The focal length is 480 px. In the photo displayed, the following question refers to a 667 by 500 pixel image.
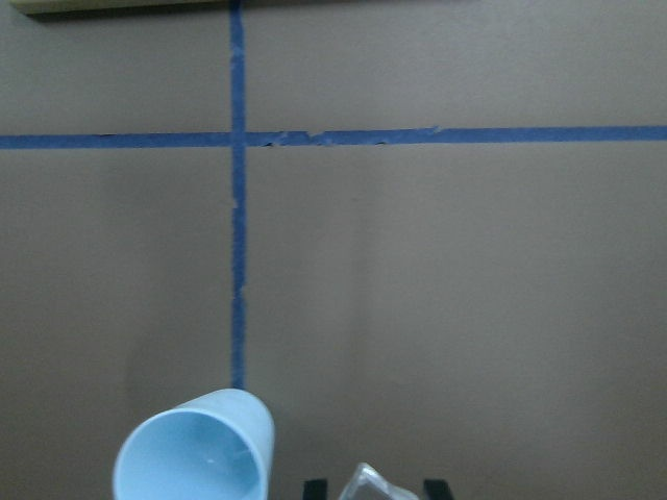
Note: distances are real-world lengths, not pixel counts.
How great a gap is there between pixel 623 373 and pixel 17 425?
40.9cm

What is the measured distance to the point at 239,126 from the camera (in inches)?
12.98

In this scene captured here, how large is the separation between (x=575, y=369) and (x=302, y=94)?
0.841ft

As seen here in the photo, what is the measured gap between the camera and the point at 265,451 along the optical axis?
0.264m

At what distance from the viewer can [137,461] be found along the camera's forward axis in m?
0.261

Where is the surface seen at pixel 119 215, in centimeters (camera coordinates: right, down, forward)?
(-14.9, -2.3, 33.2)

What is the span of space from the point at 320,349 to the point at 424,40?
22.0 cm

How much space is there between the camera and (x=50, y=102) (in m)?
0.338

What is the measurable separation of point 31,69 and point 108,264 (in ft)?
0.492

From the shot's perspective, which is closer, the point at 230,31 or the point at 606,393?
the point at 606,393

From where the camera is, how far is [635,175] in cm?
31.4

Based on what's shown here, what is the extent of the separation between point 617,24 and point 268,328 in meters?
0.308

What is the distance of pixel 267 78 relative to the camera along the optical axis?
1.082 ft

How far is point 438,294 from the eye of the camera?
12.56 inches

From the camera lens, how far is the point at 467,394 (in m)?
0.316

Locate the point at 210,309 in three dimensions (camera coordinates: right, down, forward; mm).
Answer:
(-85, 42, 327)

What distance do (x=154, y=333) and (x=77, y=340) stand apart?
2.15 inches

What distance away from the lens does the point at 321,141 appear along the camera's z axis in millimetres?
326

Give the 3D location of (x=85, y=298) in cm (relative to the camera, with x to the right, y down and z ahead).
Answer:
(-17.1, 3.4, 33.2)
